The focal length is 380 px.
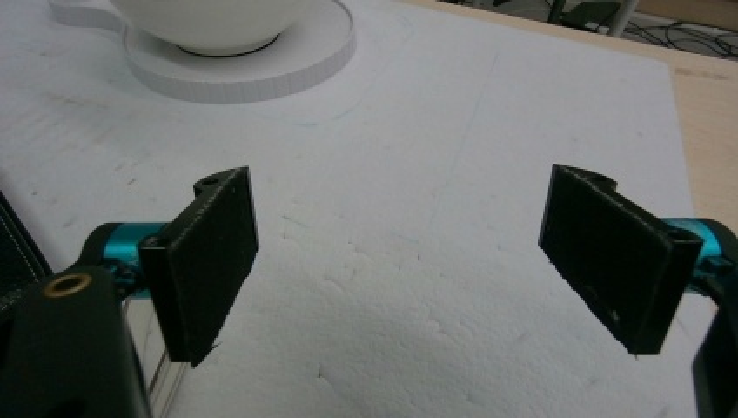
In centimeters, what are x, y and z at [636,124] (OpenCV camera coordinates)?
(16.9, -5.3, 23.7)

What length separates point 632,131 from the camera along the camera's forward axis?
0.233 meters

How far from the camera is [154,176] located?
0.638 feet

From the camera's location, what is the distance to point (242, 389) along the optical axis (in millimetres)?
130

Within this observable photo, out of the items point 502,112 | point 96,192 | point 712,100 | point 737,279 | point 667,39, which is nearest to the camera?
point 737,279

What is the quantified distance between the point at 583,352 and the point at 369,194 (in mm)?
113

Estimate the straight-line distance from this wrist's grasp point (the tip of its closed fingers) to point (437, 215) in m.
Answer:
0.075

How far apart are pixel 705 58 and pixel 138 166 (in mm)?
438

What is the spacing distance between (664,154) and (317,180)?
201mm

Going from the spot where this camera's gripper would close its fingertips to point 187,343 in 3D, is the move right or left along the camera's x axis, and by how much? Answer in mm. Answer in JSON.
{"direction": "left", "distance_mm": 44}

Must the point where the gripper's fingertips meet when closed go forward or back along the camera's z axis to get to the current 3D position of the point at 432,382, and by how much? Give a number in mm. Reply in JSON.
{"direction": "forward", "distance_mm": 21}

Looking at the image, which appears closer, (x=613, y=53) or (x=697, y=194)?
(x=697, y=194)

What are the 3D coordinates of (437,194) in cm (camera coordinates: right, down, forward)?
(3.5, -0.7, 19.2)

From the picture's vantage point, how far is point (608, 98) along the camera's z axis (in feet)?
0.839

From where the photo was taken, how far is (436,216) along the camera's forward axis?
183mm

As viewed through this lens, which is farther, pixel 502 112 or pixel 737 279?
pixel 502 112

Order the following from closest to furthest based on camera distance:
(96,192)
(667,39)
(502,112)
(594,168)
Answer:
(96,192) → (594,168) → (502,112) → (667,39)

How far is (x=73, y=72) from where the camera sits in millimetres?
256

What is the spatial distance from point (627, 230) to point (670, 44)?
2.183 m

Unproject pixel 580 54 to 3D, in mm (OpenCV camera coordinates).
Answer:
(166, -120, 294)

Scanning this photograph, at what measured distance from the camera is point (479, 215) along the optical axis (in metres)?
0.184

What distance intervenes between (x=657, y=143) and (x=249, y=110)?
0.813 feet

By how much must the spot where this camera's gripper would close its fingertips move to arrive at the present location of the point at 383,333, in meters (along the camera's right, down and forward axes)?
(-0.003, 0.041, 0.032)

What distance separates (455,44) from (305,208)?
20.0 centimetres

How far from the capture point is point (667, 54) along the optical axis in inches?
13.20

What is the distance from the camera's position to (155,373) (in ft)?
0.432
